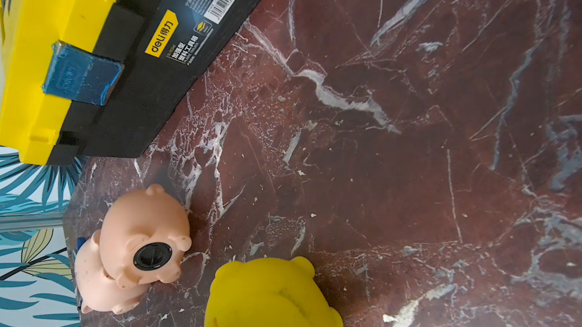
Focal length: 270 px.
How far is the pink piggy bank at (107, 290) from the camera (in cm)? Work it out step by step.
Actual size ≈ 10.4 cm
Edges: (76, 255), (126, 311)
Size in pixels = sqrt((126 - 76)^2 + (311 - 255)^2) = 75 px
Distance from the camera = focal length * actual size / size in pixels = 270 * 10.4 / 75 = 37.4 cm
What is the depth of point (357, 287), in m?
0.24
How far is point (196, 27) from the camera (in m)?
0.29
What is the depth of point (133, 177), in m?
0.50
